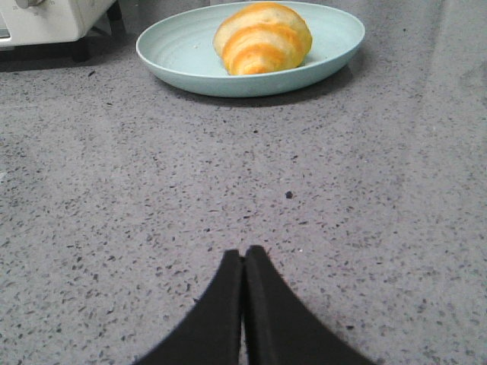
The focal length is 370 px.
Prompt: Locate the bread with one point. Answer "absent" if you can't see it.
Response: (262, 36)

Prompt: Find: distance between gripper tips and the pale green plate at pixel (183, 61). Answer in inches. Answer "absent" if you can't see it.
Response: From the end effector fingertips to the pale green plate at pixel (183, 61) it is 11.0 inches.

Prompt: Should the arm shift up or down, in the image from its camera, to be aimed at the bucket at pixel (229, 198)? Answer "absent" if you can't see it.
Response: absent

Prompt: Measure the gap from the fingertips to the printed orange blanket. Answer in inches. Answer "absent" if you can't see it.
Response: absent

